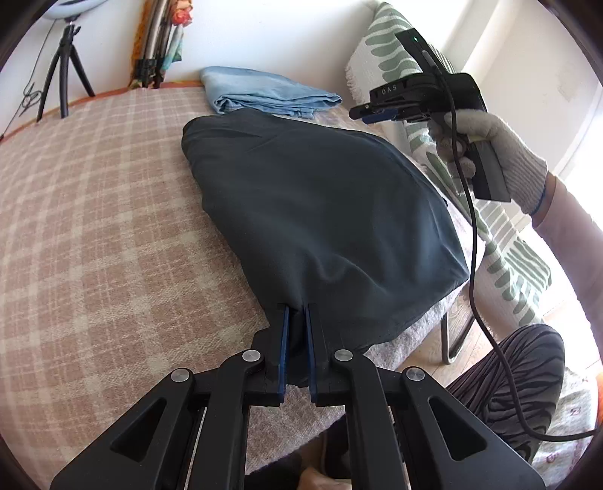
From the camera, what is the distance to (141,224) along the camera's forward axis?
15.1 centimetres

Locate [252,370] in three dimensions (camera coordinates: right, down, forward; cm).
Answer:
(-1.5, 4.1, 7.0)

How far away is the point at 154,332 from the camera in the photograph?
0.370 feet

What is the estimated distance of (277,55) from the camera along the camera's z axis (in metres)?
0.462

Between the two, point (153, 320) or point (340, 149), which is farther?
point (340, 149)

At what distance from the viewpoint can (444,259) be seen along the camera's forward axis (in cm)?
19.0

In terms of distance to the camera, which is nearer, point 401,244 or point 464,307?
point 401,244

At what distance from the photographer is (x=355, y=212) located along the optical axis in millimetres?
180

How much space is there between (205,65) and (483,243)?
2.483ft

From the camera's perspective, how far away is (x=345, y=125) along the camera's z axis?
0.450 m

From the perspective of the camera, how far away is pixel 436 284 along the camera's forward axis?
0.173 meters

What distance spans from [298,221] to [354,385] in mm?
116

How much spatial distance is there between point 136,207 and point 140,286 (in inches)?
2.91

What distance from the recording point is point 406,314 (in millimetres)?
151

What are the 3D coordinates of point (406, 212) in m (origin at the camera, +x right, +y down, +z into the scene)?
(0.100, -0.034, 0.193)

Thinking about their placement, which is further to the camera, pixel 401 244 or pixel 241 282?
pixel 401 244

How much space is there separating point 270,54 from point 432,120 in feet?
1.663

